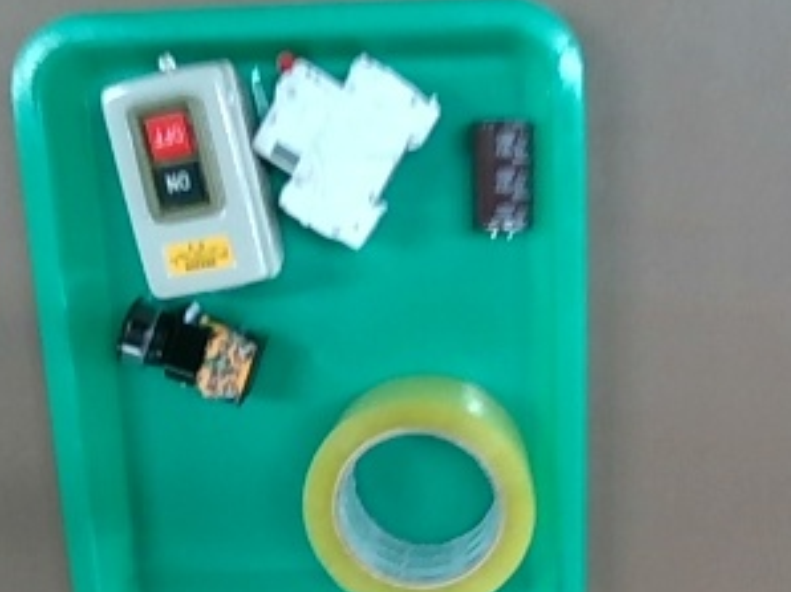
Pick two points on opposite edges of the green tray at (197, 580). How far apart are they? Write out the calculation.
Actual size ≈ 26.3 cm
Edge pixels: (41, 335), (585, 335)
Size in the image = 585 - 41 = 544 px
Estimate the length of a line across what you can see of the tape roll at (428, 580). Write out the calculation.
Actual size ≈ 11.0 cm
Edge pixels: (303, 496), (534, 496)
Size in the image = 534 - 303 = 231 px
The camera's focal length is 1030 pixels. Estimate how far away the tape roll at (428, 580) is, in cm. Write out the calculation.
Depth = focal length · actual size / size in the image = 1030 · 11.0 / 231 = 49.0 cm
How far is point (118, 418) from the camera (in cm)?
53.5
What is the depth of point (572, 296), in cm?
48.5
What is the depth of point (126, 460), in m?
0.544
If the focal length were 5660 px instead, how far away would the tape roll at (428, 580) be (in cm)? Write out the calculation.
Depth = focal length · actual size / size in the image = 5660 · 11.0 / 231 = 269.5 cm
